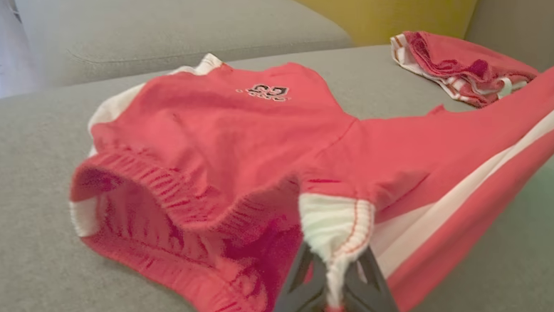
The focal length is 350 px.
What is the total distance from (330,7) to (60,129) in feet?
2.433

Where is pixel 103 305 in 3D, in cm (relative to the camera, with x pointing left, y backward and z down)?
(8.4, -17.2, 7.3)

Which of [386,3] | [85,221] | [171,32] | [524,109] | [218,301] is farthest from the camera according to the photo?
[386,3]

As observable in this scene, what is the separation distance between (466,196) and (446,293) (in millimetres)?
73

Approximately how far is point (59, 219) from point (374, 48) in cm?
48.7

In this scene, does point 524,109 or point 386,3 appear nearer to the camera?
point 524,109

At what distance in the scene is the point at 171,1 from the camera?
0.736 meters

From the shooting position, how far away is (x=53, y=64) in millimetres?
629

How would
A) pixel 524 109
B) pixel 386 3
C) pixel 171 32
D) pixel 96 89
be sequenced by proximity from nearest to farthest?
pixel 524 109 → pixel 96 89 → pixel 171 32 → pixel 386 3

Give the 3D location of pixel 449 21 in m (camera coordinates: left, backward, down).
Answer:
(-0.411, -0.830, -0.324)

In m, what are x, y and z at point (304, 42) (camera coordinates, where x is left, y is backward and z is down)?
(-0.055, -0.708, -0.216)

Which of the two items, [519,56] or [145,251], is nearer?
[145,251]

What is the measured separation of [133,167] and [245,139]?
11.3 cm

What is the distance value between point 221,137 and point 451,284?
7.41 inches

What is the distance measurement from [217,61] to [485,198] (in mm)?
335

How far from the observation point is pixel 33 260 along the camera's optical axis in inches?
7.57

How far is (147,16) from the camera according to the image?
655 mm

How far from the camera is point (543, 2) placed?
746mm

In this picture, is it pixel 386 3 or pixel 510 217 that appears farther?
pixel 386 3

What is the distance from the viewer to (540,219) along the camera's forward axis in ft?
0.814

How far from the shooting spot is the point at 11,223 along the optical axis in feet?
0.701

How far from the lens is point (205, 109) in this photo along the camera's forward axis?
31.8cm

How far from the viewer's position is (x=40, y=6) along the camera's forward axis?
2.538 feet
